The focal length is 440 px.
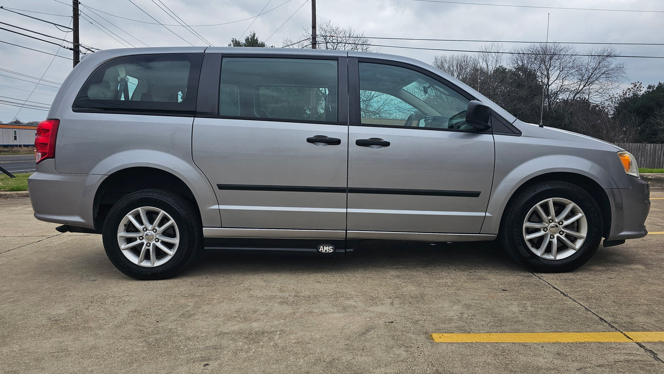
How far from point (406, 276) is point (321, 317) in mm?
1086

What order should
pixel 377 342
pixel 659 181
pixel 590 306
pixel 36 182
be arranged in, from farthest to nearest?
pixel 659 181, pixel 36 182, pixel 590 306, pixel 377 342

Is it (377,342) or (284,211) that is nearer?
(377,342)

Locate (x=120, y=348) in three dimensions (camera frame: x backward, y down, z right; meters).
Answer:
(-2.39, 0.88, -1.15)

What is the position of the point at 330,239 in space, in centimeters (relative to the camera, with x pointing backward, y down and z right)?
(-371, 44, -2)

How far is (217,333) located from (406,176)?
1843mm

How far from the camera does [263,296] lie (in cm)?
319

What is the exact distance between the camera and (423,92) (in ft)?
12.3

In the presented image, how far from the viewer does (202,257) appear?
14.3 feet

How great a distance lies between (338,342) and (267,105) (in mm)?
2003

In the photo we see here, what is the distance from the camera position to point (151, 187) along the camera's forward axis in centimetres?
378

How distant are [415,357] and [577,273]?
2196mm

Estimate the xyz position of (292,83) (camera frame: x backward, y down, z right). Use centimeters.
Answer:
(-366, -86, -33)

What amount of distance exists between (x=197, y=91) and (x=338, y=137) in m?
1.22

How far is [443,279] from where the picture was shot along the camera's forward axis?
355cm

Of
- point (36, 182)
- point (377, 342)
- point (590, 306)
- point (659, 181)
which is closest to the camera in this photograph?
point (377, 342)

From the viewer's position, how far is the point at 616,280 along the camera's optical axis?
3477 mm

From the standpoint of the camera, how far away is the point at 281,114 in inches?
141

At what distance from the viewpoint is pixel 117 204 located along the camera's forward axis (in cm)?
355

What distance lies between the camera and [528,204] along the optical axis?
357cm

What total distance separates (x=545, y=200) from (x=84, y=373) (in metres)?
3.36

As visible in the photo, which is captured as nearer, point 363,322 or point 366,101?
point 363,322

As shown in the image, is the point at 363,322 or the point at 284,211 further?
the point at 284,211
